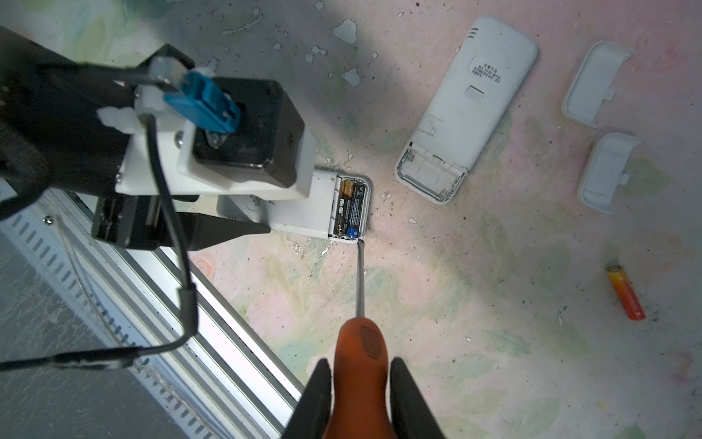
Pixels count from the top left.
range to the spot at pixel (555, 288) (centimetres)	21.3
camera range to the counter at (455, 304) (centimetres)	22.3
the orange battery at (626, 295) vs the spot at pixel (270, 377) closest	orange battery at (626, 295)
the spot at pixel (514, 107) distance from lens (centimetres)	20.4
